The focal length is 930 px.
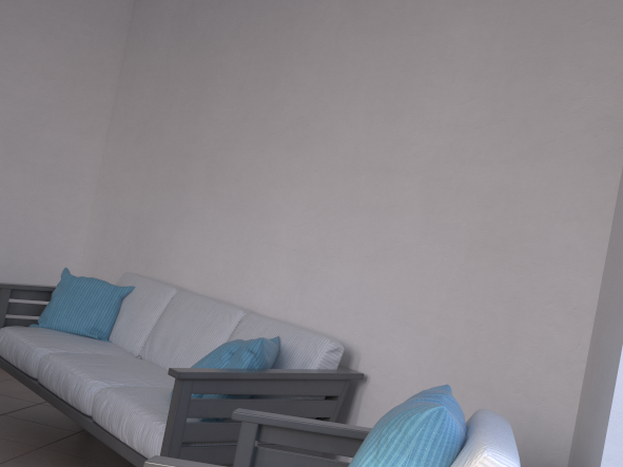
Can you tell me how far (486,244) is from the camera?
3.29 meters

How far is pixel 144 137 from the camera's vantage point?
5.77m

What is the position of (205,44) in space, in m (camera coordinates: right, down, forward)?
(-0.61, -1.07, 5.32)

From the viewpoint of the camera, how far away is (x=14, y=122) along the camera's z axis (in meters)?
5.91

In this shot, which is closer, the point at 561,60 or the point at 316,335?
the point at 561,60

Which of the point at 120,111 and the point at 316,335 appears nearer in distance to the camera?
the point at 316,335

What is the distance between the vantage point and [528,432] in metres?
3.00

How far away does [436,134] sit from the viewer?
3.59m

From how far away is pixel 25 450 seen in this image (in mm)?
4081

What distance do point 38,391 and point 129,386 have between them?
0.64 meters

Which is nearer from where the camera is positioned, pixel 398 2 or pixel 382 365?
pixel 382 365

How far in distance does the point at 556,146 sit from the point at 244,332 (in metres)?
1.62

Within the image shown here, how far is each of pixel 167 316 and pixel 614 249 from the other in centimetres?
247

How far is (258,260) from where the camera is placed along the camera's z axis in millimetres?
4479

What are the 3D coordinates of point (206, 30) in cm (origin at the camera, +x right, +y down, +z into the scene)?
(-60, -116, 535)

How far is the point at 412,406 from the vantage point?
2.14 meters

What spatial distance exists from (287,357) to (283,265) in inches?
27.0

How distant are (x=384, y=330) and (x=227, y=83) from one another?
1960 millimetres

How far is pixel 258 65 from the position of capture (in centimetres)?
479

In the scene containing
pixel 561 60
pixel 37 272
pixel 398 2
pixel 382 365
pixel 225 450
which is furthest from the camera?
pixel 37 272

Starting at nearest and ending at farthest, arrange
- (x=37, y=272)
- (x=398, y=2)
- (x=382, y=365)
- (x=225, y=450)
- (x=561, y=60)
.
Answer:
(x=561, y=60)
(x=225, y=450)
(x=382, y=365)
(x=398, y=2)
(x=37, y=272)

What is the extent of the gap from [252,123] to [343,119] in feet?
2.53

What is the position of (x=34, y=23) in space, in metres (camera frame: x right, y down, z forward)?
(-1.75, -1.32, 5.92)
